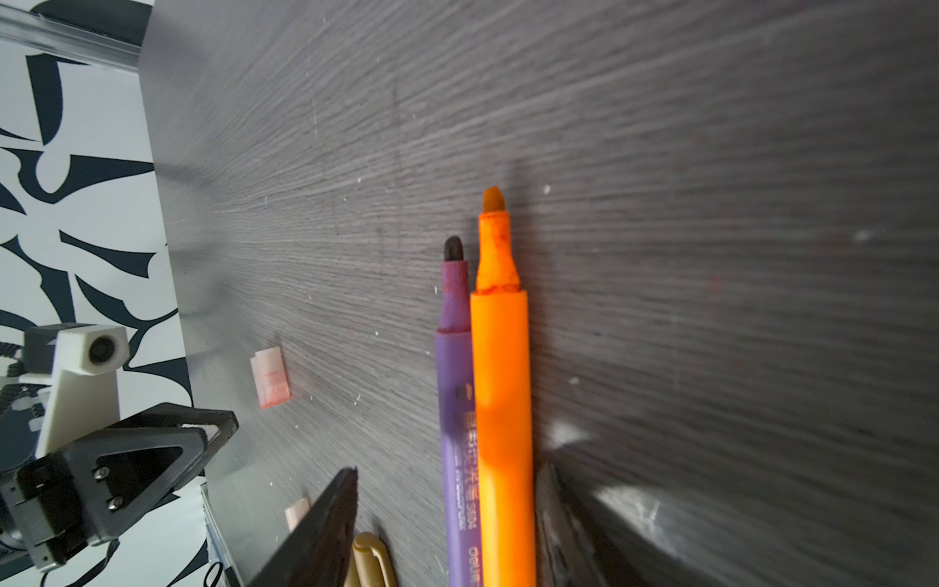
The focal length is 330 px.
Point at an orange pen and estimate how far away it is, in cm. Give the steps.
Pixel: (500, 298)
Edges: (476, 388), (529, 386)
Size in pixels = sqrt((529 - 476)**2 + (388 - 386)**2) = 53 px
Real size ~ 1.4 cm
Depth = focal length * real size / size in pixels = 330 * 1.4 / 53 = 8.7 cm
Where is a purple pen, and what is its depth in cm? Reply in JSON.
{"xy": [455, 337], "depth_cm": 9.6}
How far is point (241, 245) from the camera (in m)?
0.265
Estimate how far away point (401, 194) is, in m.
0.123
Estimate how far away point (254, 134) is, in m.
0.216
